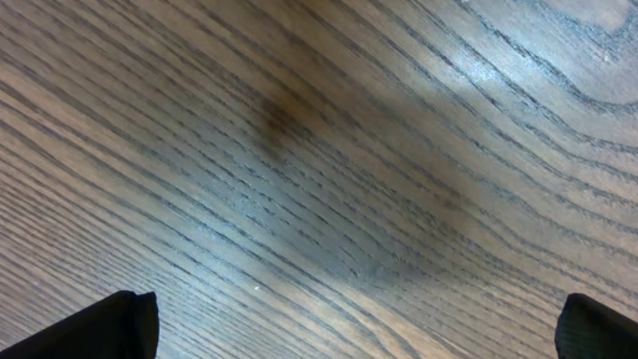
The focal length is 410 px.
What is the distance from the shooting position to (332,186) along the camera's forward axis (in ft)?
0.441

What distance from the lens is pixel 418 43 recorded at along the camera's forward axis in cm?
11.4

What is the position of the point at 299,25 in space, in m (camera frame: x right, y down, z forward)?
(-0.005, -0.044, 0.117)

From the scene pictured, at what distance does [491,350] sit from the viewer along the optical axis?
0.499ft

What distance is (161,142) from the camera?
13.6 cm

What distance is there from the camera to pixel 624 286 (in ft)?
0.444

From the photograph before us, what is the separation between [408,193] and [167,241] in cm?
8.8

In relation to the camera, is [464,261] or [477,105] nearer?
[477,105]

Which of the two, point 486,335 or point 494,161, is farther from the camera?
point 486,335

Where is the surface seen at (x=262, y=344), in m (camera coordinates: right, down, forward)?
(-0.022, 0.066, 0.164)

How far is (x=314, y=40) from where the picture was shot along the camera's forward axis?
0.118 meters

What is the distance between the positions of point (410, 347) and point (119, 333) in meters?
0.109

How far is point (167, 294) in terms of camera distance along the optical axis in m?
0.159

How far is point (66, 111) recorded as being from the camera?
13.5 cm

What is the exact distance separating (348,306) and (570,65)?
4.27 inches

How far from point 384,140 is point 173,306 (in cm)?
10.4

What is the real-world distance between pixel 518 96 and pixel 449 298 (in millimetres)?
75

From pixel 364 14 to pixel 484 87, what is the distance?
41mm

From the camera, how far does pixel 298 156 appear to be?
13.2 cm

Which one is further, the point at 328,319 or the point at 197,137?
the point at 328,319

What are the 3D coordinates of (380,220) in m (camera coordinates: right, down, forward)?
(0.021, 0.014, 0.137)
